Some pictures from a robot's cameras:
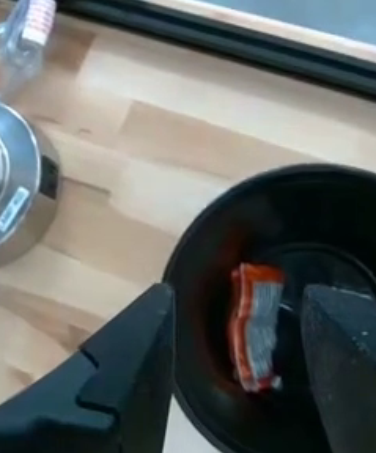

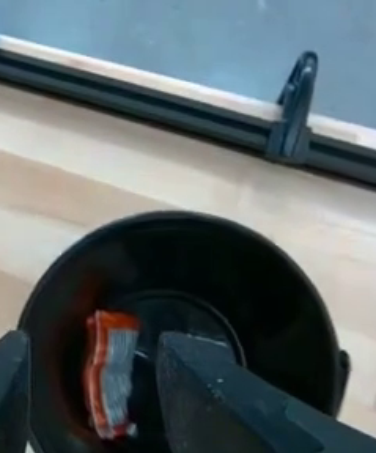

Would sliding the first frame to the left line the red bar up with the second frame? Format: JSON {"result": "yes"}
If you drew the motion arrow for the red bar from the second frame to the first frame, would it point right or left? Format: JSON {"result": "right"}
